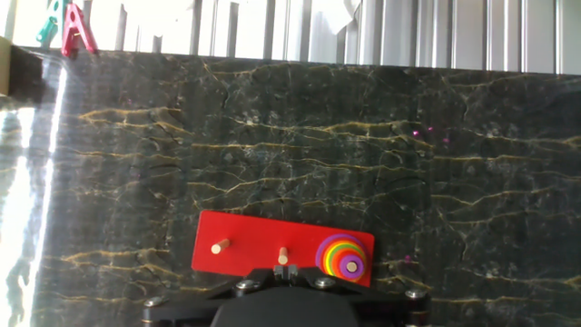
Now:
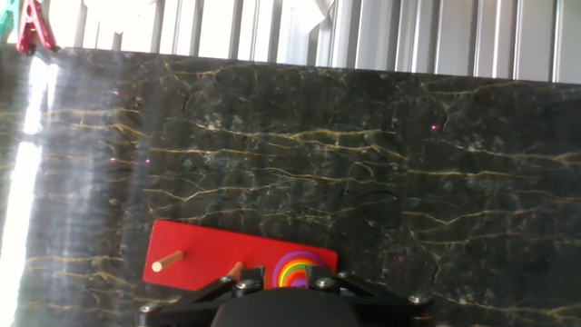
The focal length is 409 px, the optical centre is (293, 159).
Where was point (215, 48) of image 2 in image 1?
[250, 49]
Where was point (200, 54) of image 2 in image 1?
[236, 55]
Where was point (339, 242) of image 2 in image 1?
[374, 226]
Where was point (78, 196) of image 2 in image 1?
[123, 192]
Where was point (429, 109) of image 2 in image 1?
[450, 100]
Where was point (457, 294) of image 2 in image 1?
[484, 269]
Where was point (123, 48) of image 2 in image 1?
[163, 51]
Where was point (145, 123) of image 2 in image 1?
[187, 120]
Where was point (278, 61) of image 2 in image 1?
[309, 60]
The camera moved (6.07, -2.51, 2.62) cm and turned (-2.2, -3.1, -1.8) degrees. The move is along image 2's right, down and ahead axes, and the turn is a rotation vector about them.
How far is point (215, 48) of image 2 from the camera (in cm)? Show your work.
In image 1: (250, 49)
Lens distortion: small
Corrected for the turn = (250, 49) rotated by (2.2, 3.1, 1.8) degrees = (276, 31)
Shift in x = 276 - 215 = 61 px
Pixels from centre = 276 - 293 = -17 px
Depth = (focal length * move right - pixels from centre * move ahead) / shift = (409 * 6.07 - (-17) * 2.62) / 61 = (2482.63 - (-44.54)) / 61 = 2527.17 / 61 = 41.4 cm
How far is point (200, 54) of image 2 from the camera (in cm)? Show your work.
In image 1: (236, 55)
Lens distortion: small
Corrected for the turn = (236, 55) rotated by (2.2, 3.1, 1.8) degrees = (261, 37)
Shift in x = 261 - 200 = 61 px
Pixels from centre = 261 - 293 = -32 px
Depth = (focal length * move right - pixels from centre * move ahead) / shift = (409 * 6.07 - (-32) * 2.62) / 61 = (2482.63 - (-83.84)) / 61 = 2566.47 / 61 = 42.1 cm
